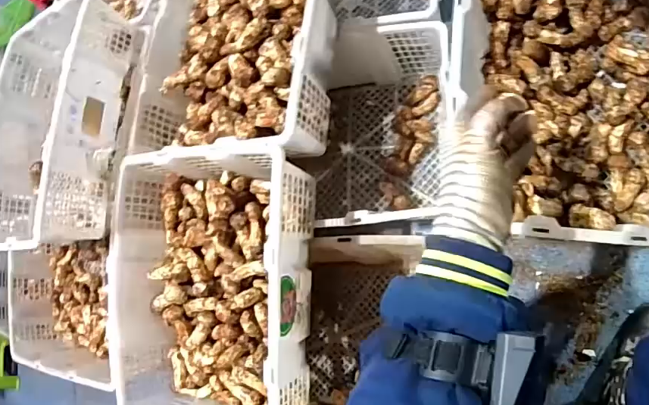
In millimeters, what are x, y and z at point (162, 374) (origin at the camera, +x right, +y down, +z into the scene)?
(-325, 315, 816)

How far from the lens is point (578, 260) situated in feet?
2.457

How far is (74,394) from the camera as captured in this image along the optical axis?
132.2 centimetres

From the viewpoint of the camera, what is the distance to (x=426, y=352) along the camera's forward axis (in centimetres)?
31.5

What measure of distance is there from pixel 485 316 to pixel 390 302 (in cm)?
7.3

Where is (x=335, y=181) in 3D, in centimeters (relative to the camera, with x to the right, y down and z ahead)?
(2.1, -4.4, 96.9)

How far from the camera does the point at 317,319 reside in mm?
937

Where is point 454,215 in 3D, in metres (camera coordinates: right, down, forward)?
(0.096, 0.009, 0.336)

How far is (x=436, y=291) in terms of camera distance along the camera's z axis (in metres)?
0.321

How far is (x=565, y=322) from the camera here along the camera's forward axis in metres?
0.741

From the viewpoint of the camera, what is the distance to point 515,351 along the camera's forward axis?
0.291 meters

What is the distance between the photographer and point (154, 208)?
0.840m

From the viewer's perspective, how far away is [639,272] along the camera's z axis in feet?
2.300

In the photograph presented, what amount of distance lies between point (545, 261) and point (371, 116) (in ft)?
1.495
